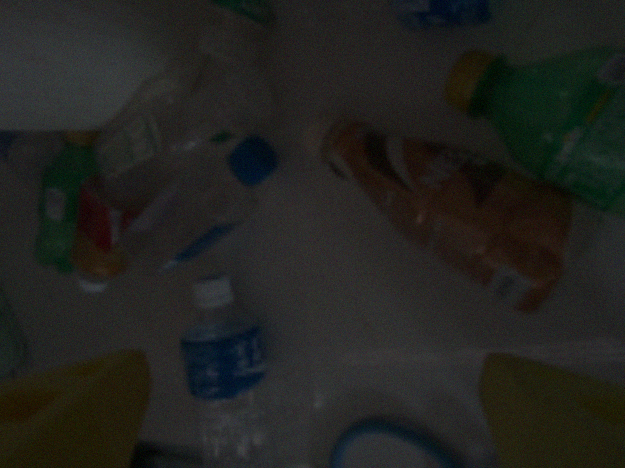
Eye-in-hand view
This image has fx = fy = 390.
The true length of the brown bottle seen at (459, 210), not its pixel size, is 6.3 inches.
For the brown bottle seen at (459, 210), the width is 2.1 inches.
